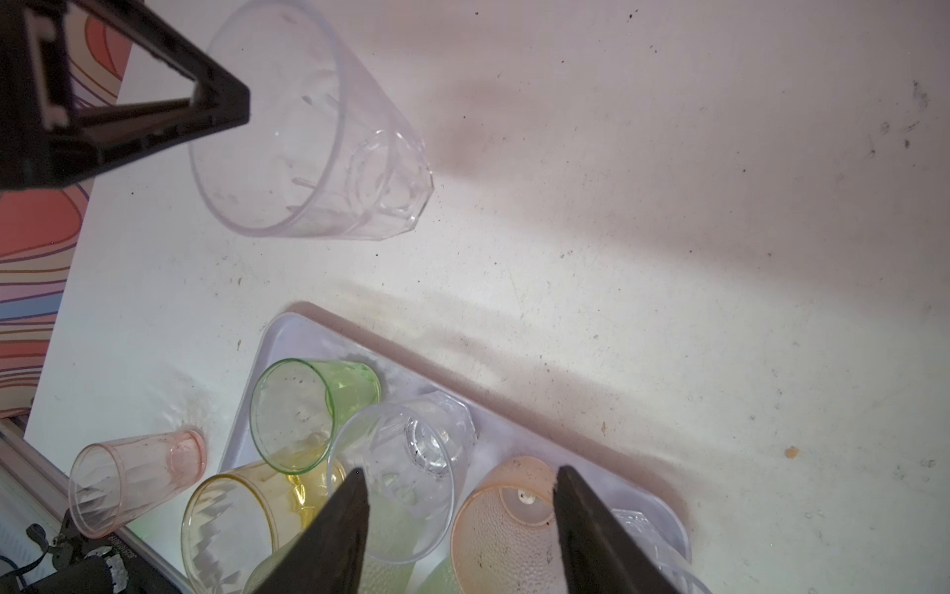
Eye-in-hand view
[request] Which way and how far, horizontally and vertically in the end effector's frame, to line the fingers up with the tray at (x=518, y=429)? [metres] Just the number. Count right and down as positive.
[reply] (0.044, 0.114)
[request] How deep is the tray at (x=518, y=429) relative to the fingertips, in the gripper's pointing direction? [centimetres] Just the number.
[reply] 12.6
